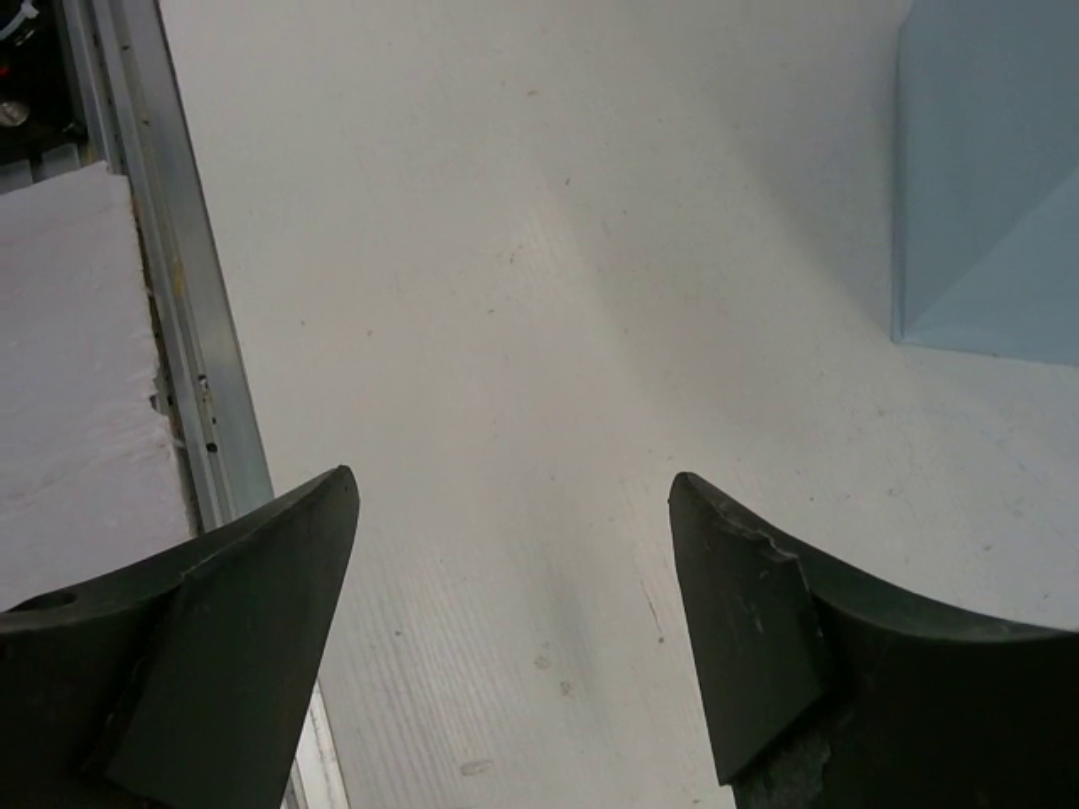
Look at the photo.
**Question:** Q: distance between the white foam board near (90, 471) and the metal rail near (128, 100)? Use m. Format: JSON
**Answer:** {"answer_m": 0.249}

